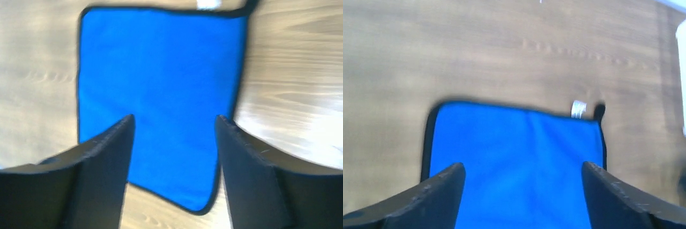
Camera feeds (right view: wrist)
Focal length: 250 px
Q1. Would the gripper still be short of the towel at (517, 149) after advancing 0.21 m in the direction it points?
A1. Nope.

